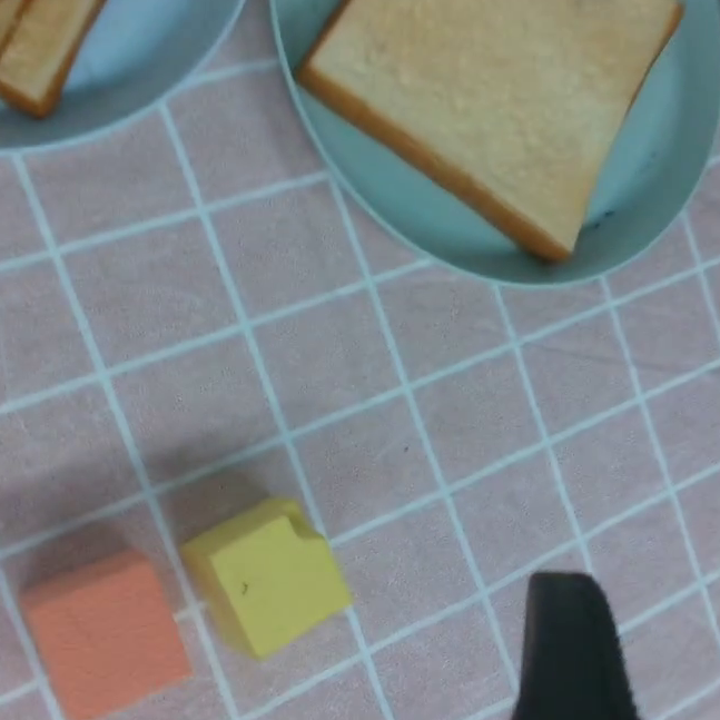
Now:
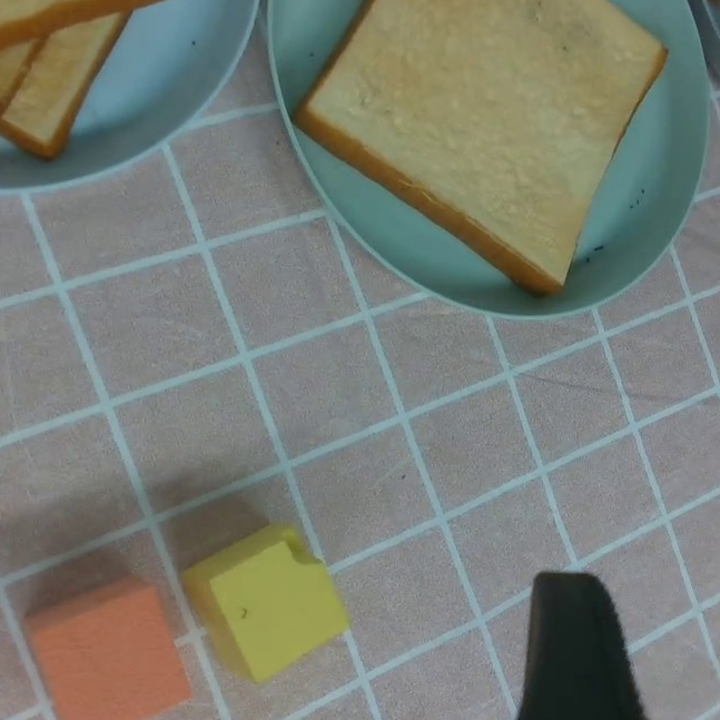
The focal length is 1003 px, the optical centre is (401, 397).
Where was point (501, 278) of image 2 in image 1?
[508, 245]
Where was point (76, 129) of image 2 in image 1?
[69, 86]
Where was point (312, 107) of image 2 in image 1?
[315, 64]
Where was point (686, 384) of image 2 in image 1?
[694, 354]
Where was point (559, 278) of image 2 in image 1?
[567, 245]
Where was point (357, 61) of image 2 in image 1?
[362, 17]
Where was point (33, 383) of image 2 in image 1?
[27, 351]
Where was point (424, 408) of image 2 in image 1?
[428, 379]
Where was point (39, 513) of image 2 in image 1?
[34, 485]
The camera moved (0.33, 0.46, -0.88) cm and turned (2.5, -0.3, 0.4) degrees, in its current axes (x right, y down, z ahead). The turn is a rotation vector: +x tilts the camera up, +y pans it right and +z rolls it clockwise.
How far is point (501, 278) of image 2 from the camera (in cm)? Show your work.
In image 1: (508, 245)
Lens distortion: small
With the camera's turn undone = (508, 245) rotated by (-2.5, 0.3, -0.4) degrees = (512, 289)
Disparity in x = 512 - 501 = 11 px
Pixels from centre = 512 - 401 = 111 px
Depth = (focal length × move right - pixels from centre × move ahead) / disparity = (1003 × 0.33 - 111 × (-0.88)) / 11 = (330.99 - (-97.68)) / 11 = 428.67 / 11 = 39.0 cm
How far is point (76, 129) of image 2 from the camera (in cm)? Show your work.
In image 1: (69, 86)
Lens distortion: small
With the camera's turn undone = (69, 86) rotated by (-2.5, 0.3, -0.4) degrees = (77, 136)
Disparity in y = 136 - 129 = 7 px, too small to triangulate
Estimated depth ≈ 32.1 cm
